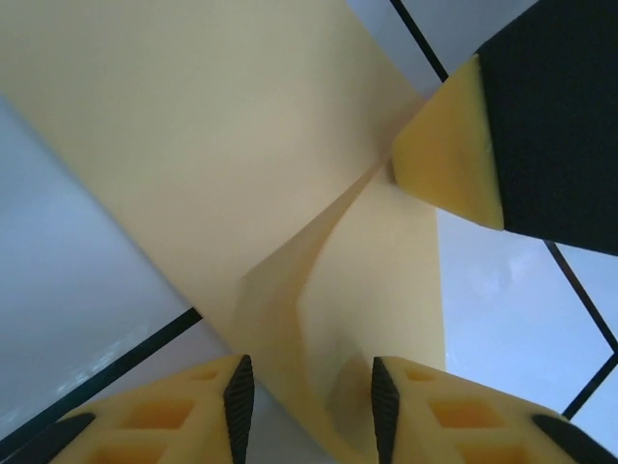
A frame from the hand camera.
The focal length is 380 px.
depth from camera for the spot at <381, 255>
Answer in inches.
That's 4.6 in.
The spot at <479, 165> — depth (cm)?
The spot at <479, 165> sits about 7.8 cm away.
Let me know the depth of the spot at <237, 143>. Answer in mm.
Close to 109 mm.
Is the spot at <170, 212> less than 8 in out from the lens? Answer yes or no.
yes
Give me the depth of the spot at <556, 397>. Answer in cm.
Estimated at 12.8 cm.
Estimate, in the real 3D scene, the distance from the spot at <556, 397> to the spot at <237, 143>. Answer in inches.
Straight line: 5.3 in.
